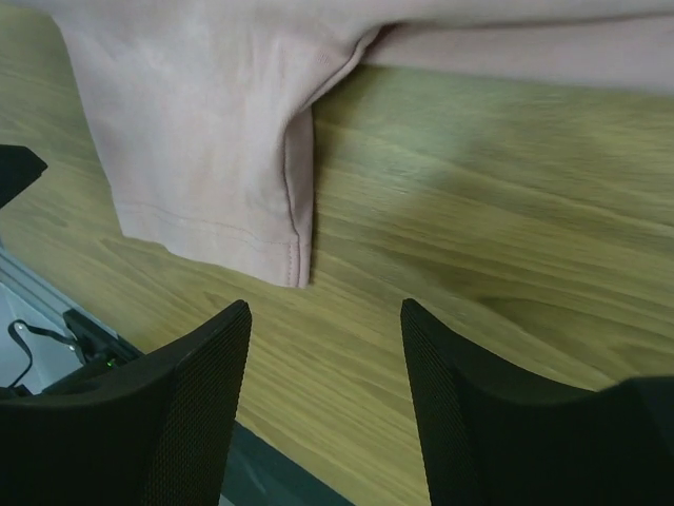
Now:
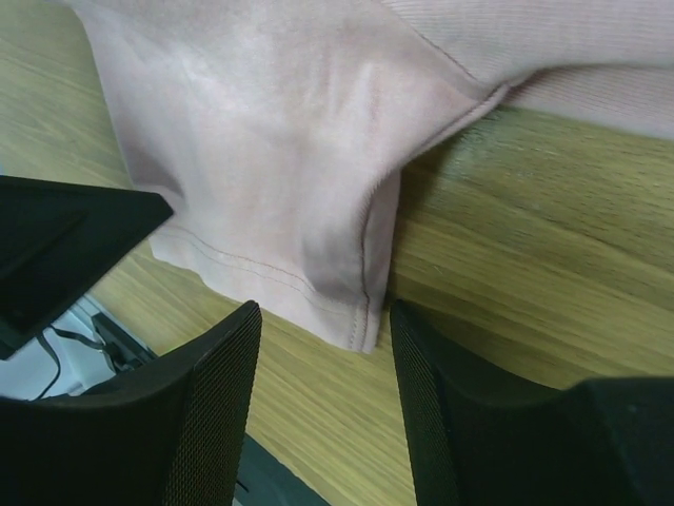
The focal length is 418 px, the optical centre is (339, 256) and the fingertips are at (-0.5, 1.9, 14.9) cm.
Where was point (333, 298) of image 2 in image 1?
[272, 241]
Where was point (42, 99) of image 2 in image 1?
[19, 101]
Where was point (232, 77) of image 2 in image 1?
[183, 62]
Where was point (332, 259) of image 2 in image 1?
[266, 203]
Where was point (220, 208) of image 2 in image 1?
[180, 179]
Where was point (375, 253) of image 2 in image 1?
[297, 190]
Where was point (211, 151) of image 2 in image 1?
[170, 130]
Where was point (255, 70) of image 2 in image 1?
[200, 54]
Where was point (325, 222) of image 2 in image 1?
[258, 171]
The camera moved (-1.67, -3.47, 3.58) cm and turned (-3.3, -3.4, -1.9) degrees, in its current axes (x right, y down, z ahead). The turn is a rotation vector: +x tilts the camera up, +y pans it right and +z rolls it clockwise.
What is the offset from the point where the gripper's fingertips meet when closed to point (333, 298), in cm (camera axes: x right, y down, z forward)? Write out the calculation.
Same point in image 1: (272, 241)
Lens distortion: small
Without the rotation = (272, 241) rotated by (3.3, 3.4, 1.9) degrees = (298, 215)
Shift in y = 215 - 298 = -83 px
Pixels from centre = 215 - 256 = -41 px
Depth = (focal length × move down - pixels from centre × move ahead) / shift = (418 × (-3.47) - (-41) × 3.58) / (-83) = (-1450.46 - (-146.78)) / (-83) = -1303.68 / (-83) = 15.7 cm
Right of the camera = (x - centre x) × depth / focal length = (333 - 339) × 15.7 / 418 = -0.2 cm
Down from the camera = (y - centre y) × depth / focal length = (298 - 256) × 15.7 / 418 = 1.6 cm
From the fingertips = (right, down, depth) - fingertips = (-0.2, 1.6, 15.7) - (-0.5, 1.9, 14.9) = (0.3, -0.3, 0.8) cm
Would the fingertips close on that exact spot? maybe
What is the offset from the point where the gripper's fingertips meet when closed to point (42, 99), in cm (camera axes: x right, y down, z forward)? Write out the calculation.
Same point in image 1: (19, 101)
Lens distortion: small
Without the rotation = (19, 101) rotated by (3.3, 3.4, 1.9) degrees = (55, 70)
Shift in y = 70 - 99 = -29 px
Pixels from centre = 70 - 256 = -186 px
Depth = (focal length × move down - pixels from centre × move ahead) / shift = (418 × (-3.47) - (-186) × 3.58) / (-29) = (-1450.46 - (-665.88)) / (-29) = -784.58 / (-29) = 27.1 cm
Right of the camera ≈ -19.6 cm
Down from the camera ≈ -10.3 cm
From the fingertips = (right, down, depth) - fingertips = (-19.6, -10.3, 27.1) - (-0.5, 1.9, 14.9) = (-19.1, -12.2, 12.2) cm
Would the fingertips close on that exact spot? no
